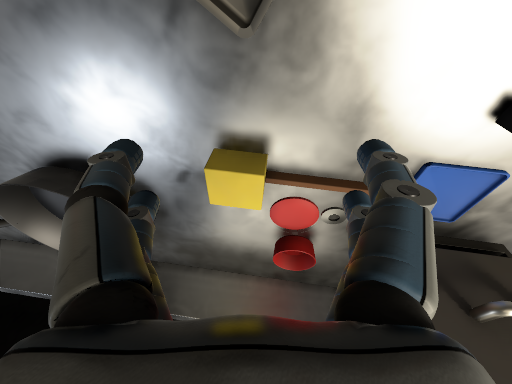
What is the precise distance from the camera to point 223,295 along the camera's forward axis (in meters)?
0.55

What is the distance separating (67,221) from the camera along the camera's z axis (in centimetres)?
6.1

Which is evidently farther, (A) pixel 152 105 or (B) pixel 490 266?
(B) pixel 490 266

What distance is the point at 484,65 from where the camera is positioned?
19.1 centimetres

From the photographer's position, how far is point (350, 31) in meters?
0.19

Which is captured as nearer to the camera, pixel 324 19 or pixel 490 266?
pixel 324 19

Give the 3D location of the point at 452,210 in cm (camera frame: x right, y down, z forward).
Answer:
(31.0, 2.9, 31.8)

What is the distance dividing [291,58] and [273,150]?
112mm

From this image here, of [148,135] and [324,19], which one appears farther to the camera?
[148,135]

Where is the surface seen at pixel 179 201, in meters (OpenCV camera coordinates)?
(-0.149, 0.019, 0.394)

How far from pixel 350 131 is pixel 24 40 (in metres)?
0.39

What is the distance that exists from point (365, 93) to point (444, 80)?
72 millimetres

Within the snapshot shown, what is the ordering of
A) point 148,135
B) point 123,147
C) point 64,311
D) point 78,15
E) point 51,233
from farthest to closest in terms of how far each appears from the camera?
point 51,233 → point 148,135 → point 78,15 → point 123,147 → point 64,311

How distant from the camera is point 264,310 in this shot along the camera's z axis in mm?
533

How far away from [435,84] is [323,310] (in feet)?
1.78

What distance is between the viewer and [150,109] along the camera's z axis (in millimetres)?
265

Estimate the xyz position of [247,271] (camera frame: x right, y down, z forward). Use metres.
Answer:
(-0.025, 0.230, 0.583)

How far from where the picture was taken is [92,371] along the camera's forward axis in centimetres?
2.7

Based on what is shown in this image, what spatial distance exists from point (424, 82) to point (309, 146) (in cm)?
13.1

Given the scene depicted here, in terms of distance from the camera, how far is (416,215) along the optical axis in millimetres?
63

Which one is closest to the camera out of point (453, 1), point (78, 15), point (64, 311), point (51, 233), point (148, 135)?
point (64, 311)

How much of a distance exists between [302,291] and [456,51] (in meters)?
0.57

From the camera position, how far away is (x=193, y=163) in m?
0.32
